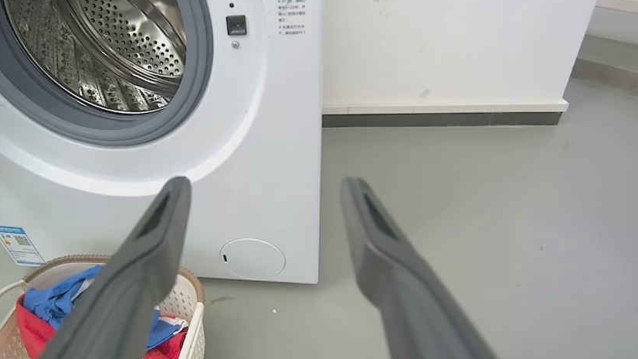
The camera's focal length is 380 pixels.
Distance of point column 598, row 43 from the lens?
144.2 cm.

Has point column 323, row 149 got more than 300 cm of space between it and the camera? True or false?
False.

Need to know the nearer one: point column 626, row 327 or point column 615, row 32.
Point column 626, row 327.

How much distance separates the camera from point column 75, row 268?
56.8 cm.

Please determine how far apart point column 615, row 32 and point column 323, row 149 are.
113.2 cm.

